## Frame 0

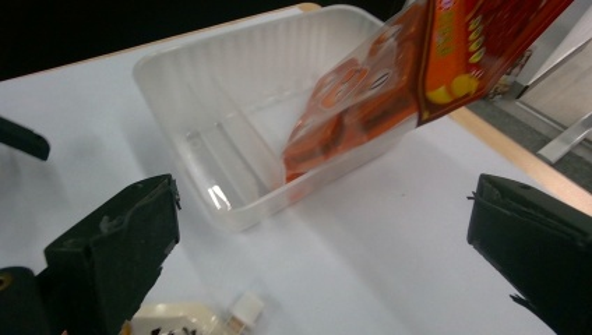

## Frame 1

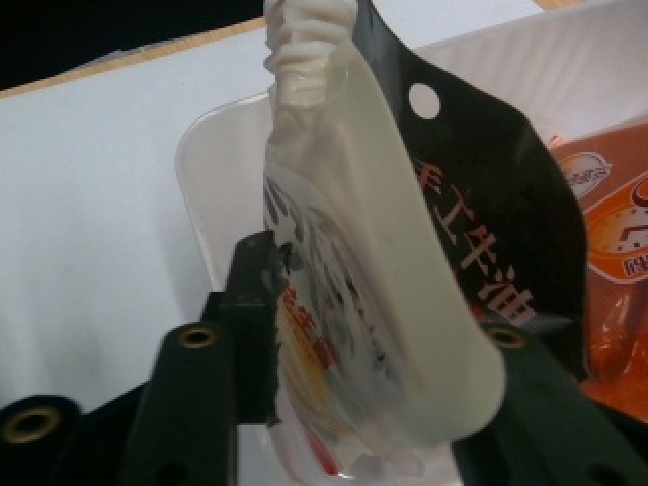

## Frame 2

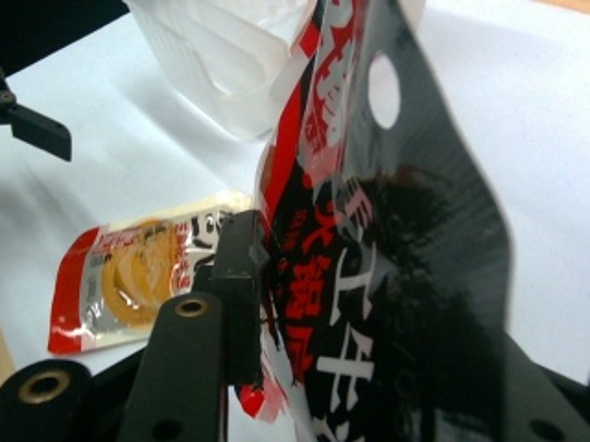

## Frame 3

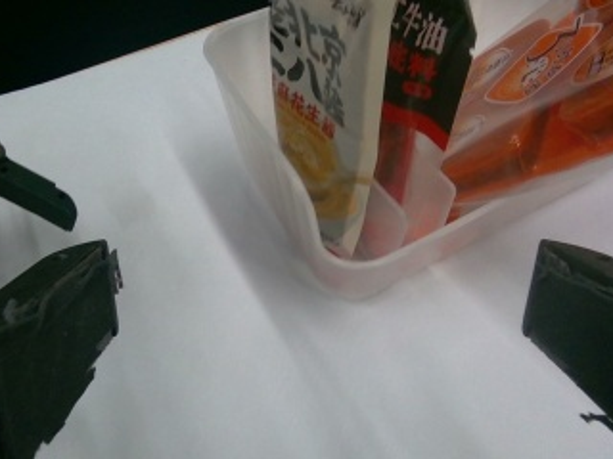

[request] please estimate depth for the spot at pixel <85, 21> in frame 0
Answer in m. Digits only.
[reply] 0.864
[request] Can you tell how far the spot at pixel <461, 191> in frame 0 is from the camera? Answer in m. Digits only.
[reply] 0.293
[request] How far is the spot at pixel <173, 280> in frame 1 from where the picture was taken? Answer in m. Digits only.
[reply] 0.226
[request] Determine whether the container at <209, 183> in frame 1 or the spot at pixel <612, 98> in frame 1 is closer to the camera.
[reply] container at <209, 183> in frame 1
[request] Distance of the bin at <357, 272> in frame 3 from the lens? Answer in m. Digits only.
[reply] 0.182
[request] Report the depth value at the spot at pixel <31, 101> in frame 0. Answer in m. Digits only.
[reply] 0.329
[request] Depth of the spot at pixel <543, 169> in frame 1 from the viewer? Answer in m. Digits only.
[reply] 0.079
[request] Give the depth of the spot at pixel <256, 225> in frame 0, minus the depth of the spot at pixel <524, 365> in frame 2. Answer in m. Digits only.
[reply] 0.194
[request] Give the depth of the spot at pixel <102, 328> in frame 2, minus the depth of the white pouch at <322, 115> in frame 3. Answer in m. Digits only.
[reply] 0.061
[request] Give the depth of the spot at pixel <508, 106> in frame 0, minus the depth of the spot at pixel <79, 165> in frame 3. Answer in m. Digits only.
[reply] 1.114
